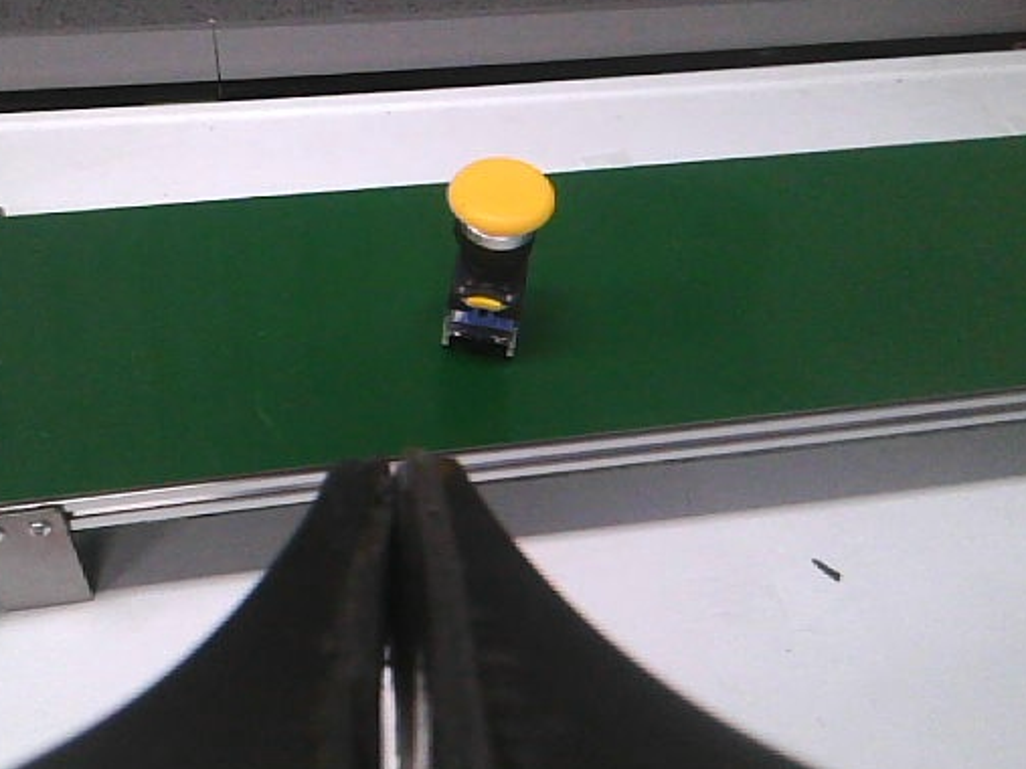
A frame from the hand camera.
**Question:** Can you estimate how wide the yellow button @ (500,195) actually is? Tell me briefly.
**Answer:** About 3.6 centimeters, judging by the image.

**Question:** What's the range from the camera to the yellow button @ (500,195)? Tell me briefly.
**Answer:** The camera is 34.5 centimeters from the yellow button @ (500,195).

